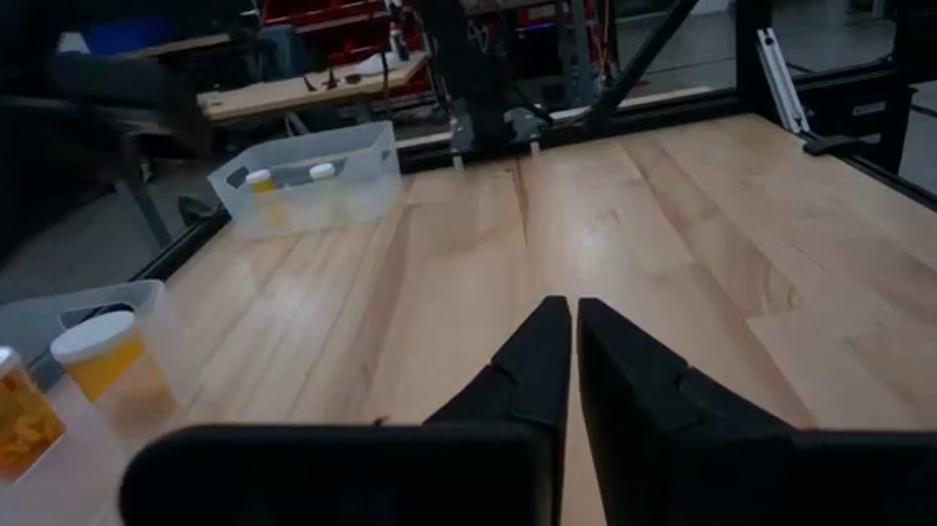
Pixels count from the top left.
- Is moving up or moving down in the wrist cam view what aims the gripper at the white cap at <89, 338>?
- Down.
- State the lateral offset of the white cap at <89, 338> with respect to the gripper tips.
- 279 mm to the left.
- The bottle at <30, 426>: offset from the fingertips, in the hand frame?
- 332 mm to the left, 175 mm down and 178 mm forward.
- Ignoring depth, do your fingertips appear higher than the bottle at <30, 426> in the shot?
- Yes.
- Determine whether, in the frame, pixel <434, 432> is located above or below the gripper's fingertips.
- Below.
